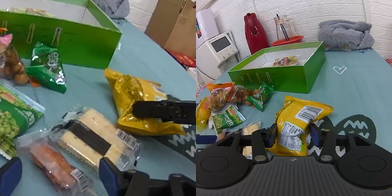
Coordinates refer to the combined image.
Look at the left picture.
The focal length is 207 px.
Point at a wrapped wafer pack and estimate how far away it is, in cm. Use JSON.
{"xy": [95, 137], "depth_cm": 19.7}
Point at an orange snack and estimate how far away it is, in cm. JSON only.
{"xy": [54, 168], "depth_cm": 15.9}
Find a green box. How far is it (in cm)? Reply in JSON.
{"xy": [34, 38], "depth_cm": 27.0}
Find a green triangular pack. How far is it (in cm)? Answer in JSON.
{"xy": [48, 68], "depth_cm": 24.2}
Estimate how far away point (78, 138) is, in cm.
19.0
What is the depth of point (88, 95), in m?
0.265
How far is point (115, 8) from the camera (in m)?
0.583
